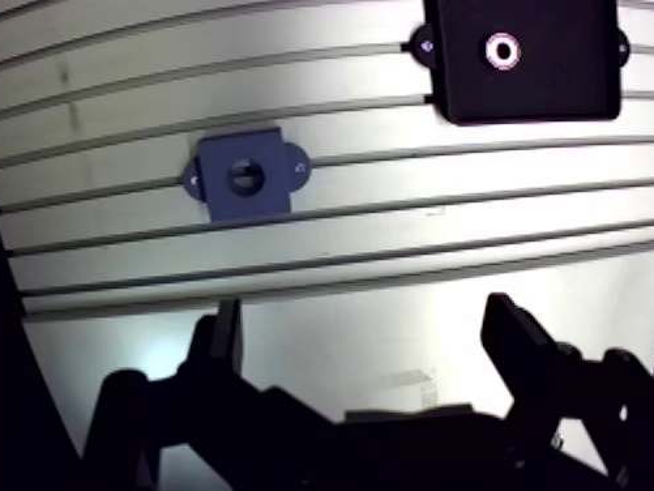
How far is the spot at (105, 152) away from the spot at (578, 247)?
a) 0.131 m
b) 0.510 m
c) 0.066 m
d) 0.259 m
b)
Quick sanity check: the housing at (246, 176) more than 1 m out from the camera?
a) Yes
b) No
b)
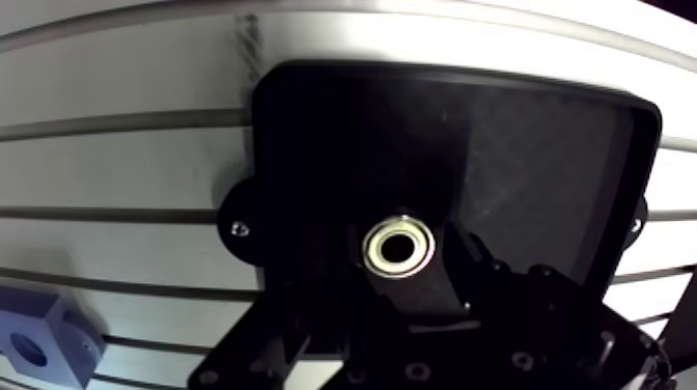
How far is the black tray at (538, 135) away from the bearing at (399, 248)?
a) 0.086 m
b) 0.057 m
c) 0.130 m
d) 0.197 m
a)
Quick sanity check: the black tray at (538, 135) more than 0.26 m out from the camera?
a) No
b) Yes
a)
